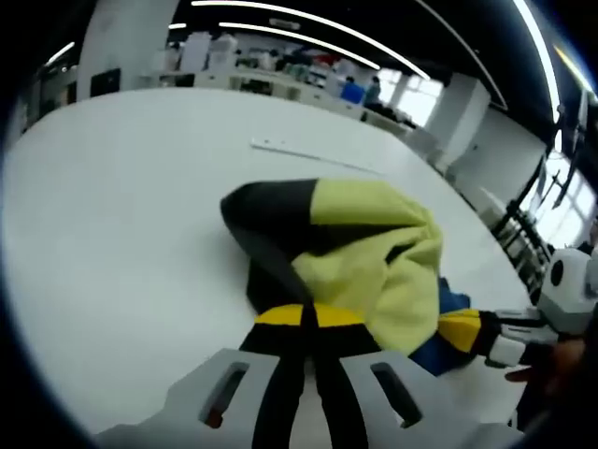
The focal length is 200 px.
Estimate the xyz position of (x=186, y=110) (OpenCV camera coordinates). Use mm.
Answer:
(-310, -283, 385)

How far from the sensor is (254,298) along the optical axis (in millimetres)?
124

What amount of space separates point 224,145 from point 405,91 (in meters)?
6.140

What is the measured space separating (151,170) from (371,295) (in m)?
0.277

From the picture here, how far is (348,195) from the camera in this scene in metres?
0.148

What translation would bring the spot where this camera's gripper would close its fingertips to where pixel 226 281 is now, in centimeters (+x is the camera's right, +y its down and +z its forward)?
(-5.8, -0.5, 1.2)

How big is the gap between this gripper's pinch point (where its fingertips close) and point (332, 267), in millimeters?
28

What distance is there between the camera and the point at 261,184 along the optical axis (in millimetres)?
155

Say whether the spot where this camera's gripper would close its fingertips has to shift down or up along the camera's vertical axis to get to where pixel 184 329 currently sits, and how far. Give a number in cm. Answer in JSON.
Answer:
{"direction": "down", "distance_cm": 2.1}

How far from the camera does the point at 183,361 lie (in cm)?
8.2

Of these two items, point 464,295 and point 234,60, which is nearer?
point 464,295

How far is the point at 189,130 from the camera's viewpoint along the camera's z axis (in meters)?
0.302

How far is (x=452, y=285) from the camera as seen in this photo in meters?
0.208

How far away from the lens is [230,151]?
28.1 cm

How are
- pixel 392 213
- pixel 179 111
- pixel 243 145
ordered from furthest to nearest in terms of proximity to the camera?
1. pixel 179 111
2. pixel 243 145
3. pixel 392 213

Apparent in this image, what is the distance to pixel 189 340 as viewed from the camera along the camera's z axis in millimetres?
94

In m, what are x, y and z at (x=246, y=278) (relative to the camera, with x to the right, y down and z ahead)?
(-0.047, 0.044, 0.144)

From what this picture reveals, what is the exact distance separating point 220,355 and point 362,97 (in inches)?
104.56

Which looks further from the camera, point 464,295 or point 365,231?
point 464,295

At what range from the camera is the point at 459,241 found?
12.16 inches

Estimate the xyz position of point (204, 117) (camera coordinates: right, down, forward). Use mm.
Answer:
(-237, -239, 370)

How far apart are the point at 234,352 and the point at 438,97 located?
5.643 meters

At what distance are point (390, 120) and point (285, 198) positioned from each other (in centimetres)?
264.8

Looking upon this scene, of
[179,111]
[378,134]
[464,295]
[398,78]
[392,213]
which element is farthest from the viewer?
[398,78]

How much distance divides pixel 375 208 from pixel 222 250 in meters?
0.127

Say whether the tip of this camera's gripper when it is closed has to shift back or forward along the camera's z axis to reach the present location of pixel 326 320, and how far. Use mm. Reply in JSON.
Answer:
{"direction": "back", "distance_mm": 34}

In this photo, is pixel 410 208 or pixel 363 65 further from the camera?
pixel 363 65
